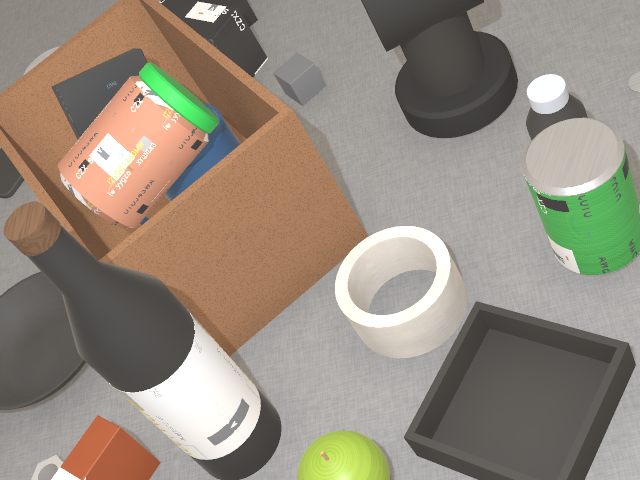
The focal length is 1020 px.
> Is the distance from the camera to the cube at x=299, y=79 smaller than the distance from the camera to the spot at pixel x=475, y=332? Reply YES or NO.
NO
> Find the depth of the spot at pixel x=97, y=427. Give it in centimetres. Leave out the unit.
82.0
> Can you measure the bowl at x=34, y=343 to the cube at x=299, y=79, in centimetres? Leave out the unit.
37.4
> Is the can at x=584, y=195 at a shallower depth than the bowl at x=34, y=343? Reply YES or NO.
YES
